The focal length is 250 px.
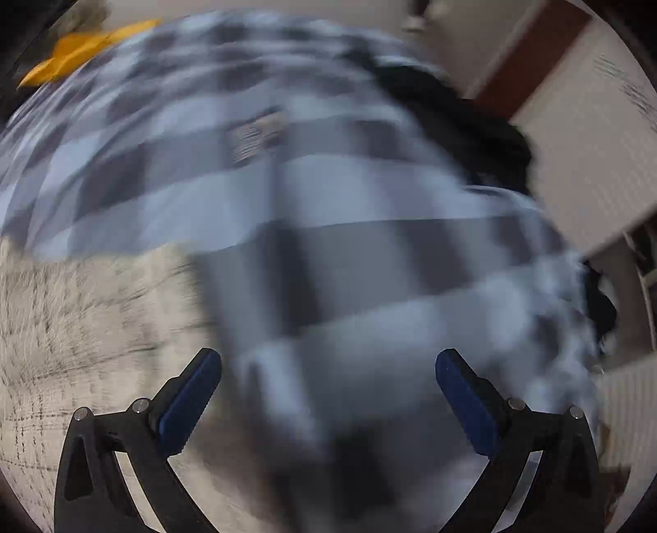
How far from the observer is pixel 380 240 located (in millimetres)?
261

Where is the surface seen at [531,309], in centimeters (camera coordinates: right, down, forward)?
(30.4, 4.5, 28.6)

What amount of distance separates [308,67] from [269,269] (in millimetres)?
466

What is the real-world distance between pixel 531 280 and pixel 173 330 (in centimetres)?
46.5

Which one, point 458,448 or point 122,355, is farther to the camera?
point 458,448

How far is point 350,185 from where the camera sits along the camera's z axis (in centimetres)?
27.8

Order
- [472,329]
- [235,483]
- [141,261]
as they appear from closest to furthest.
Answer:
[235,483] < [141,261] < [472,329]

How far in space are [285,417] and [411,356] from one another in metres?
0.126

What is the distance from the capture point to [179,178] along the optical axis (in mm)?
219

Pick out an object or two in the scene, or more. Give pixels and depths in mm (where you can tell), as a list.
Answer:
- garment (86, 328)
- bedspread (370, 263): 247 mm
- dark cloth (464, 119): 368 mm

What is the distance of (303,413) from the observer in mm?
179

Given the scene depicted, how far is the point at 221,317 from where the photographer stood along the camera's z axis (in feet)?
0.615

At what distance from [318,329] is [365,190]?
6.73 inches

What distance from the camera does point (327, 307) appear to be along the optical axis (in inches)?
8.55

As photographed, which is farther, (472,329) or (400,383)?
(472,329)

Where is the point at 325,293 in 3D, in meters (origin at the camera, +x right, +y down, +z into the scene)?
(-0.003, 0.012, 0.222)

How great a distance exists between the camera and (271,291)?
20.9 cm

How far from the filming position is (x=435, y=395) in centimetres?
21.1
